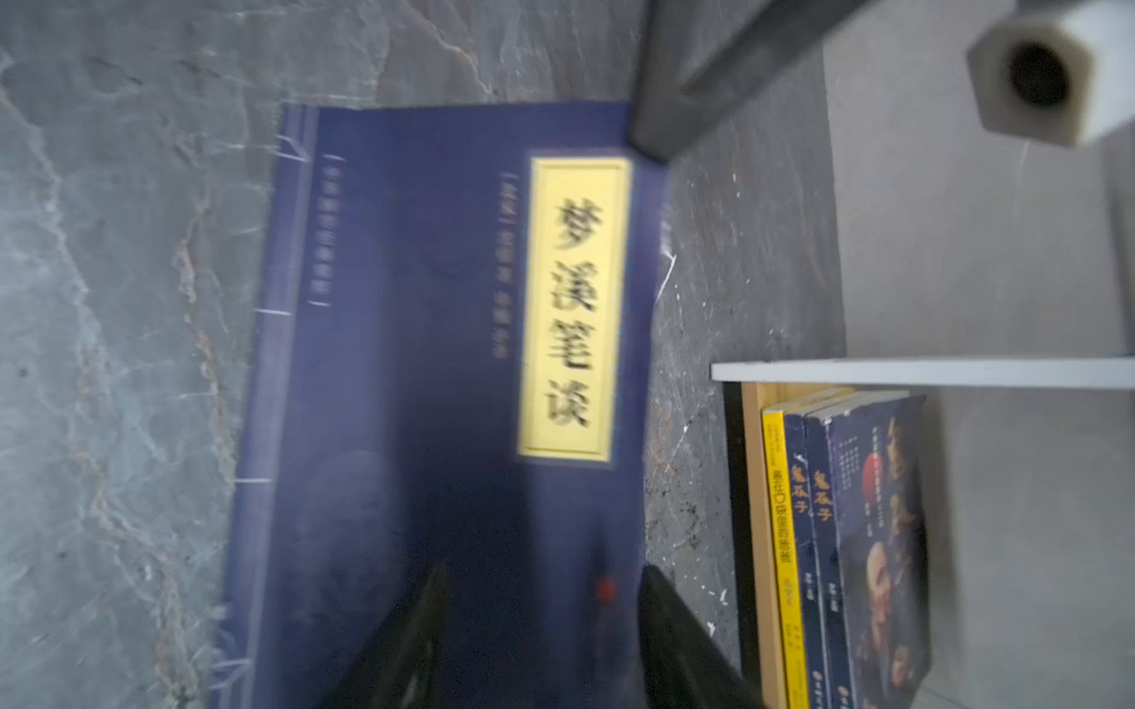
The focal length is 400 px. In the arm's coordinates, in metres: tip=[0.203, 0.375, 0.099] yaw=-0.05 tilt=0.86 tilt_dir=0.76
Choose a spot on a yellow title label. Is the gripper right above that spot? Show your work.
Yellow title label: at (571, 310)
Where the gripper would land: (415, 506)
Gap right in the image: about 0.009 m
Gap up in the image: about 0.064 m
Image right, in the arm's axes = (cos(yaw), sin(yaw)) = (cos(-0.05), sin(-0.05)) = (0.999, -0.050)
Image up, in the arm's axes = (-sin(yaw), cos(yaw)) = (0.050, 0.999)
Move = gap right * image right + gap up * image up = 0.009 * (0.999, -0.050) + 0.064 * (0.050, 0.999) = (0.012, 0.063) m
New position = tip + move = (0.203, 0.375) + (0.012, 0.063) = (0.215, 0.438) m
Length of the move = sqrt(0.012^2 + 0.063^2) = 0.064 m
Lined up (within 0.02 m)? 0.064 >= 0.02, so no
